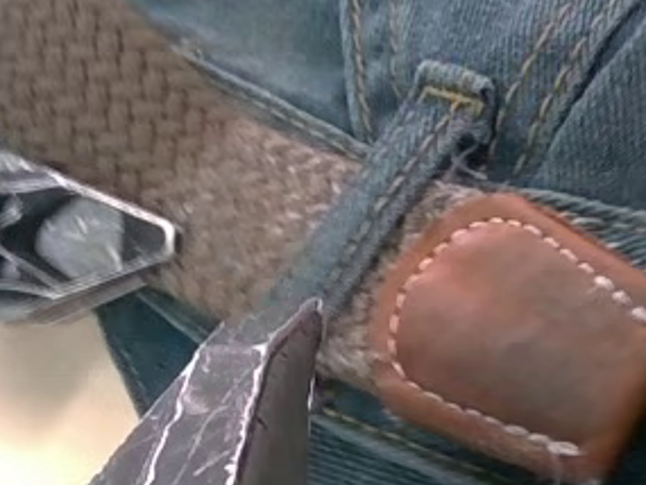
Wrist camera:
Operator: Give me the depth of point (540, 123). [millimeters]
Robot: 129 millimeters, roughly.
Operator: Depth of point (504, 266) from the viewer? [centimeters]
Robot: 10.8 centimeters from the camera.
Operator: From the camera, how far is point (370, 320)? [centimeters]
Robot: Estimated at 11.7 centimeters.
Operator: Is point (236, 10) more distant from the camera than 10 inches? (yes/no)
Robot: No.
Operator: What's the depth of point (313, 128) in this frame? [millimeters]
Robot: Depth: 154 millimeters.
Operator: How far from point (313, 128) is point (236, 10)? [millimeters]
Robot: It's about 43 millimeters.
